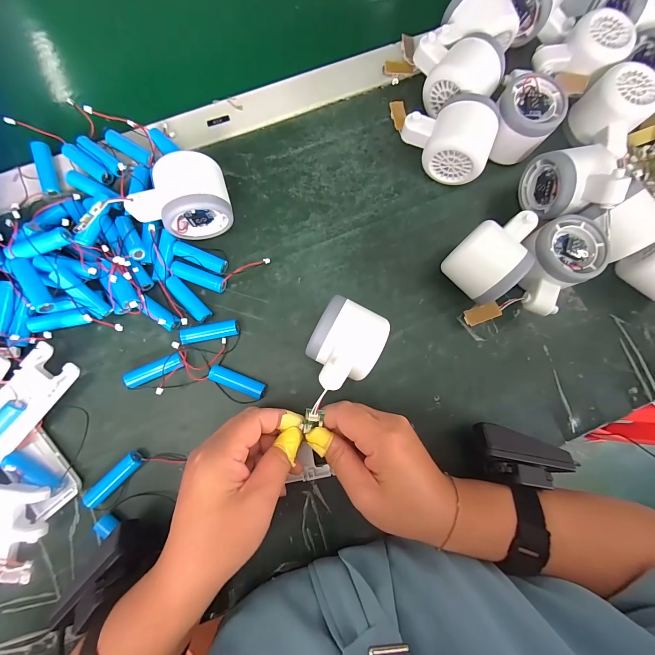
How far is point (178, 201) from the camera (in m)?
0.251
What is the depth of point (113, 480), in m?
0.257
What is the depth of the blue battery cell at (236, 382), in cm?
28.0
